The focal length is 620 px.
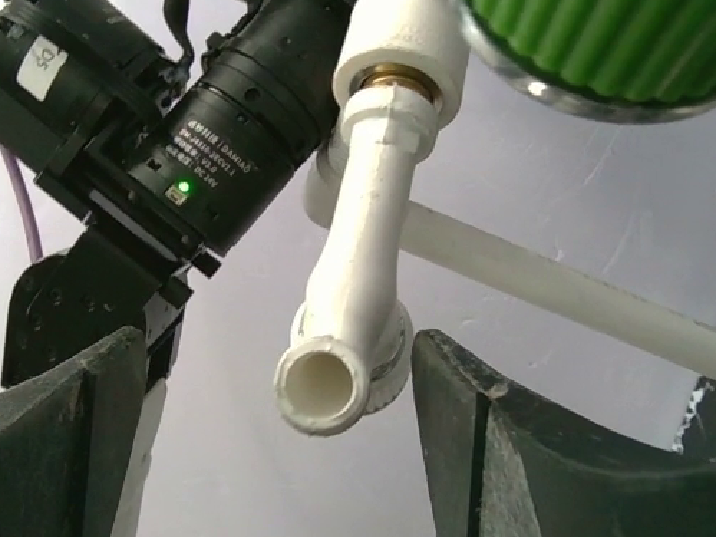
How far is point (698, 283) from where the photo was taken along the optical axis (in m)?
0.678

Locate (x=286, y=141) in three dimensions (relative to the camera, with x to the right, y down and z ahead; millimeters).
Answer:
(-29, -50, 244)

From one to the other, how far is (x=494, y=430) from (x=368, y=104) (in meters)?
0.105

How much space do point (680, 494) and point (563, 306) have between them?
0.926ft

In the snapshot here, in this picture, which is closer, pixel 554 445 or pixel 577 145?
pixel 554 445

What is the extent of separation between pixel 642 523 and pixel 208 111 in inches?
8.51

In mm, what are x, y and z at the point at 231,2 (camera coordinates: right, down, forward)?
(-129, -270, 622)

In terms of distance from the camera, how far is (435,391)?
0.125 metres

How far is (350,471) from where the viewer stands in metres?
0.635

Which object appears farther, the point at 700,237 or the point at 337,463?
the point at 700,237

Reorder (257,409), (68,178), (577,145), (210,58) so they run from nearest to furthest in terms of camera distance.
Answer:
(68,178), (210,58), (257,409), (577,145)

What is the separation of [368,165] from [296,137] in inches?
3.59

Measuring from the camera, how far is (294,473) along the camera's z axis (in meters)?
0.628

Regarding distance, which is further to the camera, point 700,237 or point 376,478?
point 700,237

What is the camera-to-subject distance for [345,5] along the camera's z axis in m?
0.244

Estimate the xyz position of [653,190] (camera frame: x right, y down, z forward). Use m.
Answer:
(0.308, -0.082, 0.675)

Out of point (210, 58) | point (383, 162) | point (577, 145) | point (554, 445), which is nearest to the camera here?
point (554, 445)

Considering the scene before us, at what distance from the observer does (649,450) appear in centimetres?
8.2

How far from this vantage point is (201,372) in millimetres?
620

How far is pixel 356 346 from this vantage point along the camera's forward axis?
5.32 inches

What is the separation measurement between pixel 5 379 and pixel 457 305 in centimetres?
47.7

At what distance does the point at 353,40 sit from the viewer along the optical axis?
0.597 ft

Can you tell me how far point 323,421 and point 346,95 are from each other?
4.13 inches
